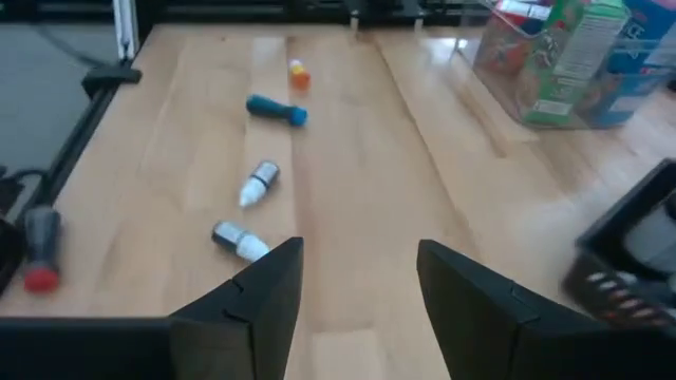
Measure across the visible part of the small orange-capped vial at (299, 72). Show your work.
Physical size ~ 3.4 cm
Opposite edges: (299, 61), (299, 89)
Size in the image = 89 - 61 = 28 px
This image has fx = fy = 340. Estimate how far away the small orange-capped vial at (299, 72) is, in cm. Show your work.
Distance from the camera = focal length * physical size / size in the image = 340 * 3.4 / 28 = 41.3 cm
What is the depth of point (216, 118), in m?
0.366
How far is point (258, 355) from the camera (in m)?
0.063
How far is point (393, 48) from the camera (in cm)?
50.7
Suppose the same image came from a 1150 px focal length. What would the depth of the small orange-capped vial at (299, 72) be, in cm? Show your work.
Distance from the camera = focal length * physical size / size in the image = 1150 * 3.4 / 28 = 139.6 cm
